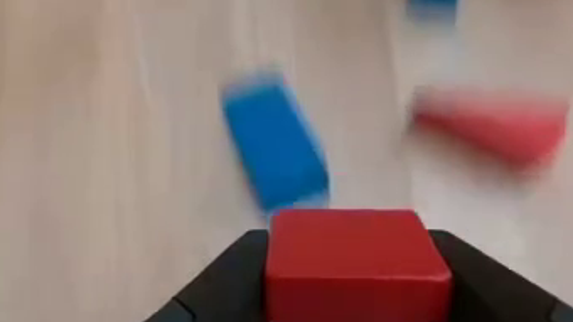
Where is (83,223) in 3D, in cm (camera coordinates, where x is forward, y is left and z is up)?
(22.9, 8.5, -2.6)

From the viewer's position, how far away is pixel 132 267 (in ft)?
0.733

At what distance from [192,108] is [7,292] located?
0.352ft

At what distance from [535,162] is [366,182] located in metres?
0.069

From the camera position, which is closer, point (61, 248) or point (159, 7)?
point (61, 248)

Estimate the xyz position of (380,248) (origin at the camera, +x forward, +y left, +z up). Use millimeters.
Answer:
(96, -17, -16)

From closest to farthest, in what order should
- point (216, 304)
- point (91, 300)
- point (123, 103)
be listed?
point (216, 304), point (91, 300), point (123, 103)

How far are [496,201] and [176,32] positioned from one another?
16.5cm

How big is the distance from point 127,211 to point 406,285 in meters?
0.169

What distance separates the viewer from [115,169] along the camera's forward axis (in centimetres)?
23.7

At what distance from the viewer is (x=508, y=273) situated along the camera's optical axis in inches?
3.23

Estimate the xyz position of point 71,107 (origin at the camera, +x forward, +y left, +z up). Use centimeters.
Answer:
(24.6, 9.7, 2.4)

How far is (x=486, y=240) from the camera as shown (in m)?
0.228

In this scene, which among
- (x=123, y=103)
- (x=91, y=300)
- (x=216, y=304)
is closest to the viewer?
(x=216, y=304)

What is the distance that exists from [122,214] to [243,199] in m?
0.052

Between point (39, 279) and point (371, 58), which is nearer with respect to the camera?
point (39, 279)

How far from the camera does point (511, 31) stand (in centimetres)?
26.0

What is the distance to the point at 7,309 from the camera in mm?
218

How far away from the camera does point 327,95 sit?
249 mm

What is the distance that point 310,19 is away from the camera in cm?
26.2

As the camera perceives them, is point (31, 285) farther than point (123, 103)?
No

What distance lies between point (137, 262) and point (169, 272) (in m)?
0.014

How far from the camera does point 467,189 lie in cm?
23.5
